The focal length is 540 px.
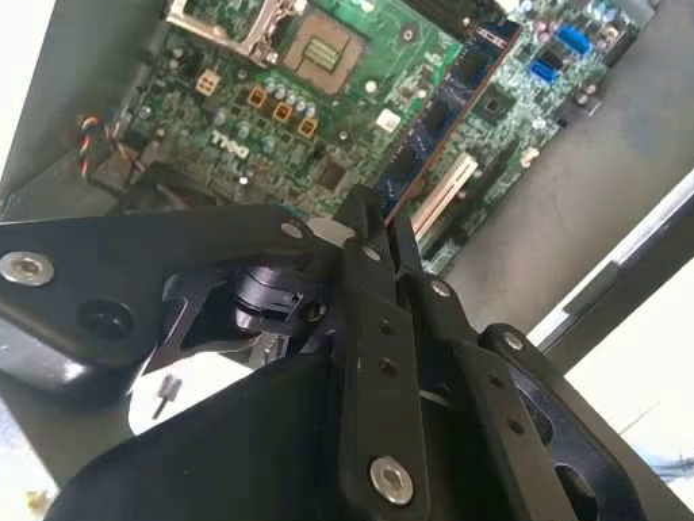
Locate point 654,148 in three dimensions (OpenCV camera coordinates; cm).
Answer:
(15.7, -5.7, 26.6)

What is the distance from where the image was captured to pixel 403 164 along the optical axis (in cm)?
15.0

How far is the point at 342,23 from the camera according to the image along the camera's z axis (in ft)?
1.035

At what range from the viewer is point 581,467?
0.312ft

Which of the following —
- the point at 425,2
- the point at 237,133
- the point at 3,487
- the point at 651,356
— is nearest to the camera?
the point at 3,487

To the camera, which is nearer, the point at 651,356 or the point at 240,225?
the point at 240,225

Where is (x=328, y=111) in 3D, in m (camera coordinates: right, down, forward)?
(-0.012, -0.097, 0.344)

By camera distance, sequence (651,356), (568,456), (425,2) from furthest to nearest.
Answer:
(651,356) → (425,2) → (568,456)

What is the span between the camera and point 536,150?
1.154ft

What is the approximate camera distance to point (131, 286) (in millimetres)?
77

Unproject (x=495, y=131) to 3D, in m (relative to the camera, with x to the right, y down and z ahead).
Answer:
(0.099, -0.085, 0.350)

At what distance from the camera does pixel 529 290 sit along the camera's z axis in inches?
12.13

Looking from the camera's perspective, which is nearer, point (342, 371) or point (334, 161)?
point (342, 371)

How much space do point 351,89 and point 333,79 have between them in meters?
0.013

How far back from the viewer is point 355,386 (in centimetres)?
7.5

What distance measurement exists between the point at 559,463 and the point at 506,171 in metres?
0.292

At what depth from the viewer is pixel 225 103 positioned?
34.1 cm

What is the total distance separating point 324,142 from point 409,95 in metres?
0.064

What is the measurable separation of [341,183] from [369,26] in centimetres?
10.5

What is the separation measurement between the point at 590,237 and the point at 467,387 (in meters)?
0.224

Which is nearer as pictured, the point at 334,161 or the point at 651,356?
the point at 334,161

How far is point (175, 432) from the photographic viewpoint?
0.065 m

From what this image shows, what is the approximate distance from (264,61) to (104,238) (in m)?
0.270
